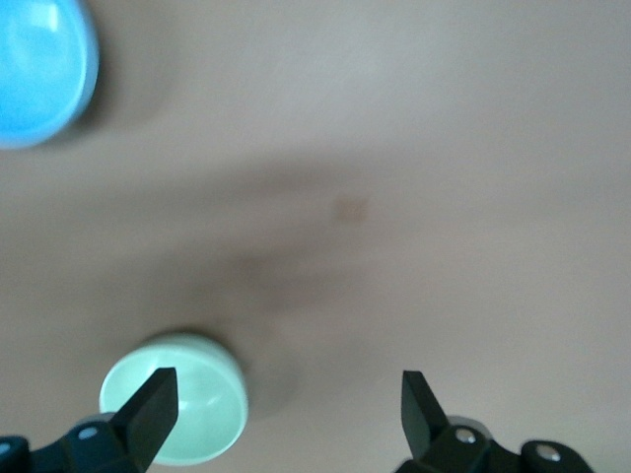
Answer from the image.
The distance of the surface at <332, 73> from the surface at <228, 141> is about 10.4 cm.
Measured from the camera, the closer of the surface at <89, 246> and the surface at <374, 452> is the surface at <89, 246>.
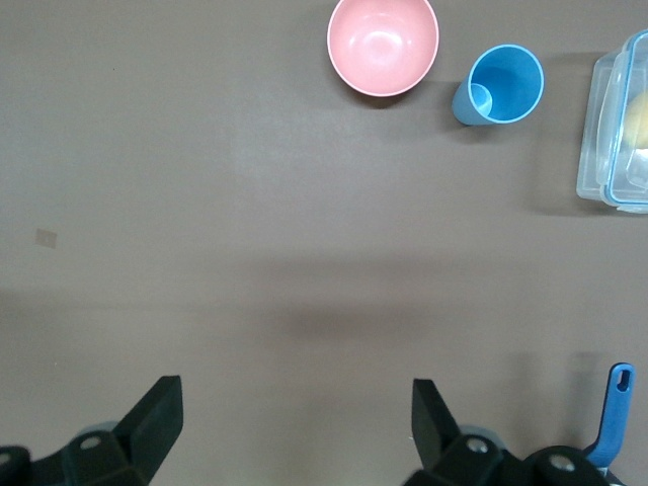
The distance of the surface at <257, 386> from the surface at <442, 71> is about 52.4 cm.
